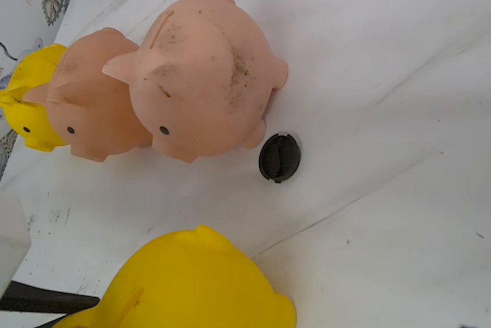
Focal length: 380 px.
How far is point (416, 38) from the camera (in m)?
0.256
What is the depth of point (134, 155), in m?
0.415
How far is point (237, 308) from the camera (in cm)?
18.6
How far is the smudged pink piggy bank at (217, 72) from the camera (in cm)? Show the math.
Actual size ≈ 10.4 cm
Opposite edges: (145, 126), (265, 37)
Size in pixels = √((265 − 145)² + (126 − 37)²) = 149 px
Distance from the camera = focal length × actual size ÷ size in pixels = 380 × 10.4 ÷ 149 = 26.5 cm
